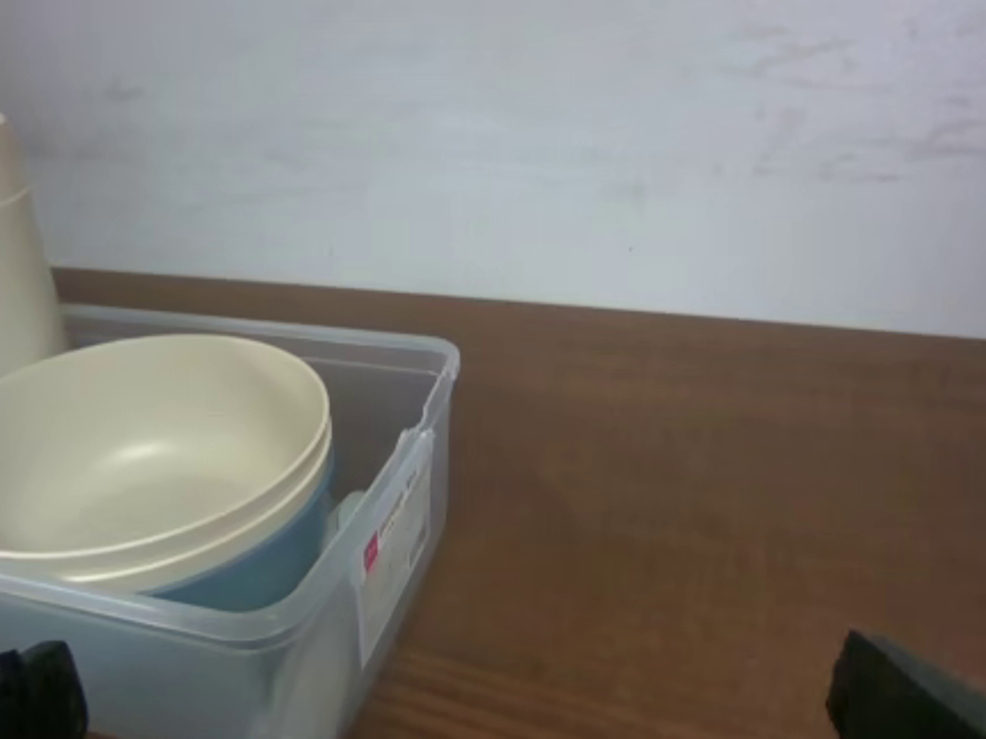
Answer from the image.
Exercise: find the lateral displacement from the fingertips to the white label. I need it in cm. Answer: 2.5 cm left
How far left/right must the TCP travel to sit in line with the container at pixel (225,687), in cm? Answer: 6.7 cm left
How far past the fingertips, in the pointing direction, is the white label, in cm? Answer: 14.5 cm
